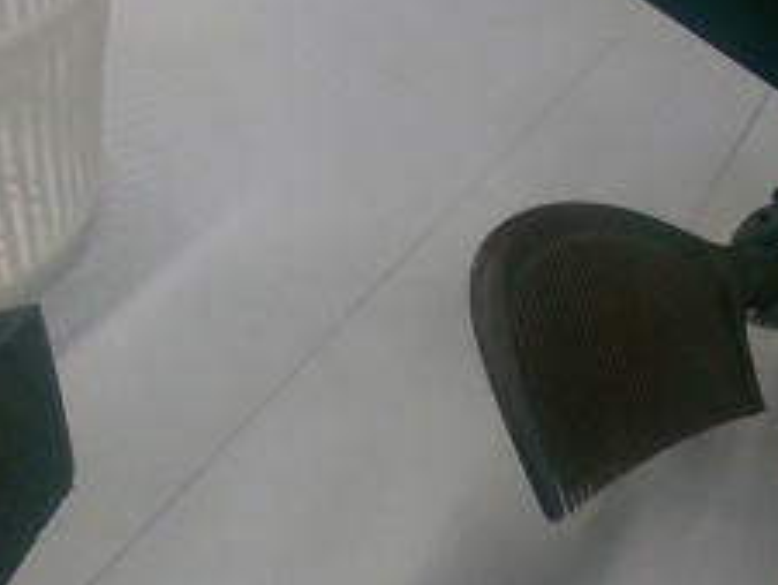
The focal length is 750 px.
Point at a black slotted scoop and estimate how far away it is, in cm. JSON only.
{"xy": [613, 299], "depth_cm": 14.0}
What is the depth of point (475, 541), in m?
0.250
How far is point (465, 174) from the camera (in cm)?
33.8
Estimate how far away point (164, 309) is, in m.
0.256
